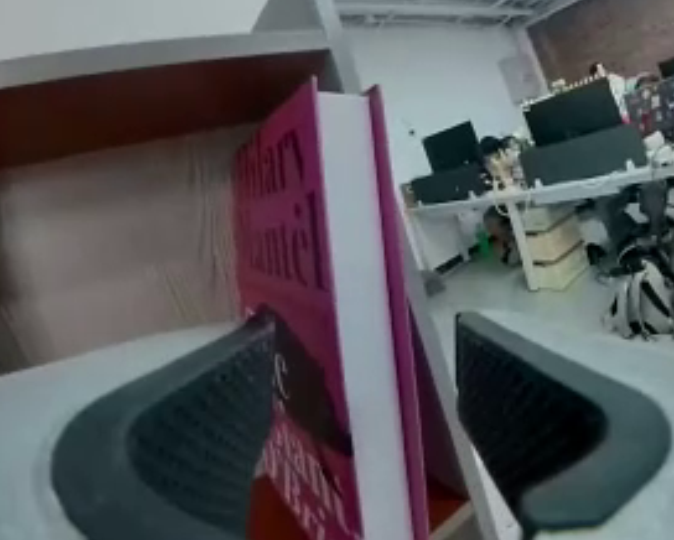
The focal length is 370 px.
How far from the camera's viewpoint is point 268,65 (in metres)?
0.17

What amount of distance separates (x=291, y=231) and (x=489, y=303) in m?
2.78

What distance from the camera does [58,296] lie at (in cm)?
23.3

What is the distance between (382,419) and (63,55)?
0.19 m

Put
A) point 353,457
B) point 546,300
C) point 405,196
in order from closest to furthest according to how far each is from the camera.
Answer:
point 353,457, point 546,300, point 405,196

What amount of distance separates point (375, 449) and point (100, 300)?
7.97 inches

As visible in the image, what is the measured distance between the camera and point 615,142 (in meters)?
1.65

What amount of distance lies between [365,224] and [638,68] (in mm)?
5462

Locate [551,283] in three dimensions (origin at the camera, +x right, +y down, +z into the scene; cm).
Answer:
(150.9, 17.1, 251.1)

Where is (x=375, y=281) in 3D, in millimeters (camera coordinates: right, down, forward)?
(14, 4, 144)

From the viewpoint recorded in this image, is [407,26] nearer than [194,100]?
No

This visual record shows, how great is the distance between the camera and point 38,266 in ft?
0.74

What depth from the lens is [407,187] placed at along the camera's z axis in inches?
129.43

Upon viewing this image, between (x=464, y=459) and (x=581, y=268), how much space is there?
290.9 centimetres

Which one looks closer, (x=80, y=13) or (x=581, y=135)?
(x=80, y=13)

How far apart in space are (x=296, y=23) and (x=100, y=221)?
0.19 m

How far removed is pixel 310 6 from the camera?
158 millimetres

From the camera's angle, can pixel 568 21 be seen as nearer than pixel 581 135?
No

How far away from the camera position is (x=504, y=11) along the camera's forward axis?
145.58 inches

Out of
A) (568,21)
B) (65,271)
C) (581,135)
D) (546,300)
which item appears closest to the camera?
(65,271)

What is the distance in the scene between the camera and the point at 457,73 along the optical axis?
3.76m

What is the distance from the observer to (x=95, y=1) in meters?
0.21

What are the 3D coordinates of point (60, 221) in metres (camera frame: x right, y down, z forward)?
(-0.187, -0.021, 0.227)
